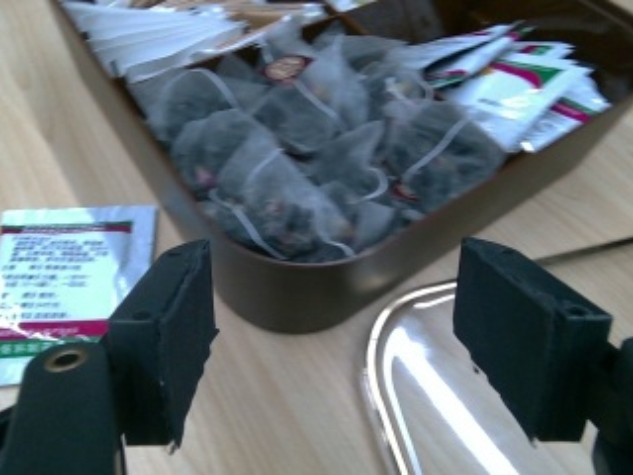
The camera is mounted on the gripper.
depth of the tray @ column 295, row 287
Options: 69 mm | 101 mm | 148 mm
148 mm

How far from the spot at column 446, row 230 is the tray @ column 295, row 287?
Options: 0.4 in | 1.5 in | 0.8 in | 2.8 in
2.8 in

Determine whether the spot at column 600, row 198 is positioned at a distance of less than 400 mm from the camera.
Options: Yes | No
Yes

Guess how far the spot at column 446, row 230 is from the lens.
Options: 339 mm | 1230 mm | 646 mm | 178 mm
178 mm

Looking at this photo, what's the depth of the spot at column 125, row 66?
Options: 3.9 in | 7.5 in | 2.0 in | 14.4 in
7.5 in

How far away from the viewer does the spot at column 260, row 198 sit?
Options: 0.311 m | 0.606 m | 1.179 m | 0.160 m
0.160 m

